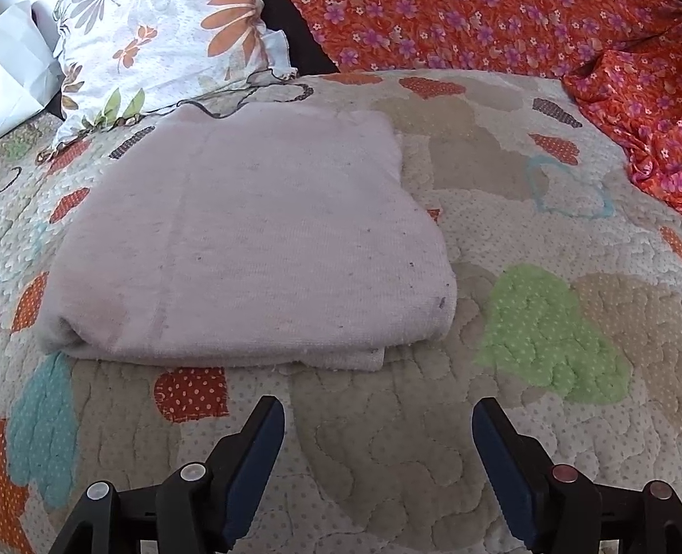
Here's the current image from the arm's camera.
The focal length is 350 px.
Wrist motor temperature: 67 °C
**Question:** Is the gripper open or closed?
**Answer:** The gripper is open, with its two fingers spread apart.

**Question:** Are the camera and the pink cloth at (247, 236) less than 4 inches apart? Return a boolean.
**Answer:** False

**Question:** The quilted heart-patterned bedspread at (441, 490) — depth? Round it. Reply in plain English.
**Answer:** Along the camera's viewing axis, the quilted heart-patterned bedspread at (441, 490) is 4 inches out.

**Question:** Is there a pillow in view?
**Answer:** Yes, at the top left.

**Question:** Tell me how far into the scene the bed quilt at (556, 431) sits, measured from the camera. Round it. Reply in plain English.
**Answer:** In camera coordinates, the bed quilt at (556, 431) has a depth of 5 inches.

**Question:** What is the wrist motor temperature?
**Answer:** 67 °C

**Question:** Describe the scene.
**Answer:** A folded pale pink cloth lies on a quilted bedspread with colorful patches. Behind it are a white pillow with a leaf and flower print and a red floral fabric. Two dark gripper fingers reach in from the bottom of the view.

